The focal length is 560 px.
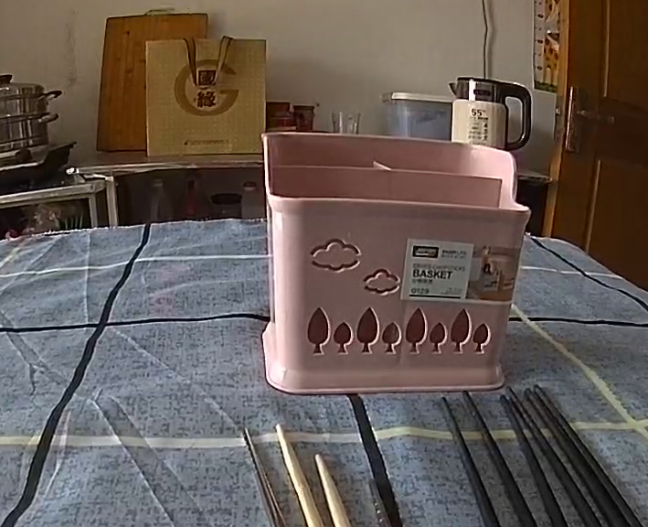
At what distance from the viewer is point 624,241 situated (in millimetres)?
1549

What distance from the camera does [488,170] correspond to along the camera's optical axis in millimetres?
358

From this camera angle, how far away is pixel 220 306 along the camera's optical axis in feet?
1.393

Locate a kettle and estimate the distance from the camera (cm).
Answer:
(492,112), 133.9 cm

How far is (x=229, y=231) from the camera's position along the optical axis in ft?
2.075

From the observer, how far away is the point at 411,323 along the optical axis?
313 millimetres

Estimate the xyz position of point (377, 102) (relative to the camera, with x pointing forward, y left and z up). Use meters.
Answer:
(1.733, -0.174, 0.517)

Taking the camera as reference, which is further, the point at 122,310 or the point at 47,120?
the point at 47,120

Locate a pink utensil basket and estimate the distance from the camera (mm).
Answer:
[303,221], 286 mm

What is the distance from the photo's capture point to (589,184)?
4.770 ft

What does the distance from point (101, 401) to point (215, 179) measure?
1.389 meters

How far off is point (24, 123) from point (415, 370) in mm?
1351

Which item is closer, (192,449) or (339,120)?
(192,449)

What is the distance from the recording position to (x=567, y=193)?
4.741 ft

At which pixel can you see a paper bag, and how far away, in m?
(205,98), 1.404 m

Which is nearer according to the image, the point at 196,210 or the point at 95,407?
the point at 95,407

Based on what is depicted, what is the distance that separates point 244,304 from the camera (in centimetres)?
43.0

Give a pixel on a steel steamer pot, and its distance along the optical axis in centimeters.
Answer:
[6, 125], 127.0 centimeters

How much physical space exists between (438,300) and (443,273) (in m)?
0.016

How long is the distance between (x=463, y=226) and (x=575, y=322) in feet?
0.665

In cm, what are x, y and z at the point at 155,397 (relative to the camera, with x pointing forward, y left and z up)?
(28.7, 9.1, -7.0)
